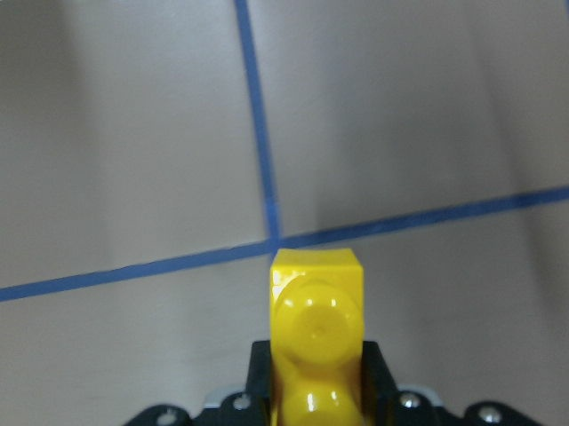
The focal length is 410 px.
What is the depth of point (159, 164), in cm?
30.9
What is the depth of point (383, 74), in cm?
30.5
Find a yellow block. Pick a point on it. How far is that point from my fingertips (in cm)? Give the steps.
Where the fingertips would meet: pixel (318, 362), depth ≈ 16.0 cm
Yellow block: pixel (316, 284), depth ≈ 12.9 cm
Forward = object depth - fingertip depth = 12.9 - 16.0 = -3.1 cm
Right of the fingertips ≈ -0.3 cm
Down from the fingertips ≈ -3.6 cm
Distance = sqrt(forward^2 + right^2 + down^2) = sqrt((-3.1)^2 + (-0.3)^2 + (-3.6)^2) = 4.8 cm
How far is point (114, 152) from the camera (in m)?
0.31
